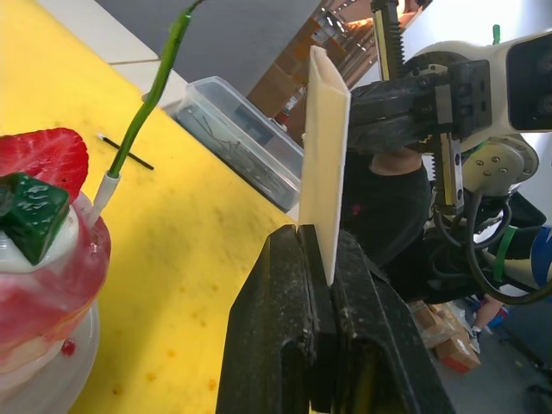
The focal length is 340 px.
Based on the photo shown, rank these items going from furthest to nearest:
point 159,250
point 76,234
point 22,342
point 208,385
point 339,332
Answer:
point 159,250 > point 208,385 > point 76,234 > point 22,342 > point 339,332

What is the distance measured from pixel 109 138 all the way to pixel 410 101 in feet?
0.849

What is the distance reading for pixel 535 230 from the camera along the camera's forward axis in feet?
0.959

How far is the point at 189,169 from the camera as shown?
0.358 meters

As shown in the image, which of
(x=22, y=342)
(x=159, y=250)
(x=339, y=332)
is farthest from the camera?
(x=159, y=250)

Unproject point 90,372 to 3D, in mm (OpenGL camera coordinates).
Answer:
(-88, -77, -159)

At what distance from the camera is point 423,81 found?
155mm

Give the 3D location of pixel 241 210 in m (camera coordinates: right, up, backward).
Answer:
(-0.039, -0.002, -0.375)

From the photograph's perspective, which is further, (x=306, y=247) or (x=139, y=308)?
(x=139, y=308)

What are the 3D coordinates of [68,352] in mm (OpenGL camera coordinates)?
(-91, -62, -146)

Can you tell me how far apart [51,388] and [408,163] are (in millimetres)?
799

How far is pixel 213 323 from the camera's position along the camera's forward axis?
9.26 inches

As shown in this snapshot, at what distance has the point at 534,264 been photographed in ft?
0.953

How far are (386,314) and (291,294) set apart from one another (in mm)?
17

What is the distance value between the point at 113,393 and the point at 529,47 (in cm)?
25.5

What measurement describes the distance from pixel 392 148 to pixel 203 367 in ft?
0.545

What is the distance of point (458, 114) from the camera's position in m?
0.161

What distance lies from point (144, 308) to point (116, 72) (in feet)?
1.012

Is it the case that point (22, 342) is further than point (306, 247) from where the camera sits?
Yes

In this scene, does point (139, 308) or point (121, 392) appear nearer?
point (121, 392)

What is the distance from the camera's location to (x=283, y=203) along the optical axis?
46.3 cm

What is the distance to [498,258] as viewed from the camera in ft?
1.016

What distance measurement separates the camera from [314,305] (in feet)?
0.197
